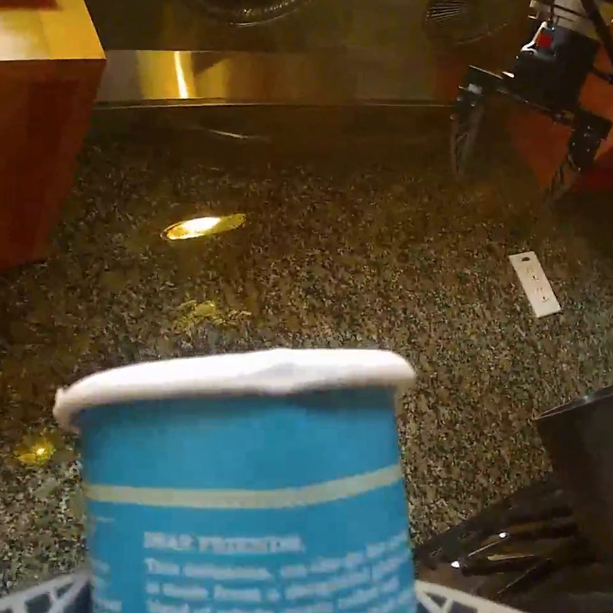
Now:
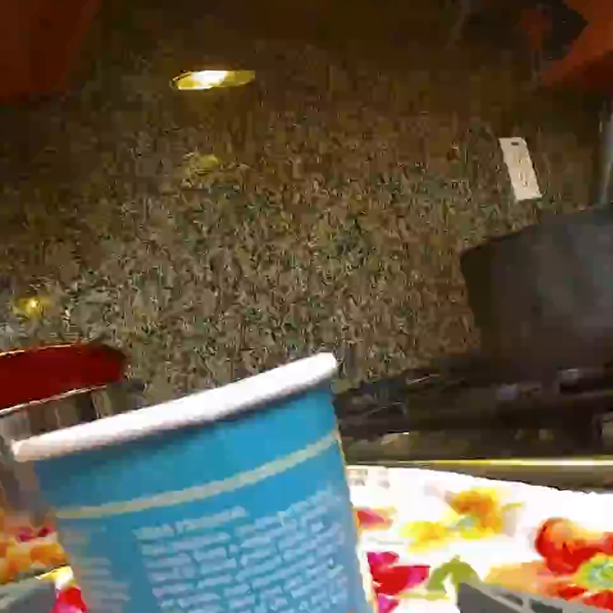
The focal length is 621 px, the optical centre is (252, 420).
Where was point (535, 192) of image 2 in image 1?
[555, 306]
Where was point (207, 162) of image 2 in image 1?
[207, 317]
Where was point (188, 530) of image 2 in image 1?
moved
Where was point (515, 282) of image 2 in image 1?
out of view
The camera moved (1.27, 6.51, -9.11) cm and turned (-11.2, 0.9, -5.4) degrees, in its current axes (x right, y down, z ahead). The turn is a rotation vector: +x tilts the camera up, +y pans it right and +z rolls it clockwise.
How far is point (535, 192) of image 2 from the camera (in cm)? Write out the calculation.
Same point in image 1: (555, 306)
Lens distortion: too large to triangulate
Estimated depth ≈ 105.7 cm
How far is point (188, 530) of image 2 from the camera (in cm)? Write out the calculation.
Same point in image 1: it moved, so can't triangulate
Estimated depth ≈ 12.8 cm
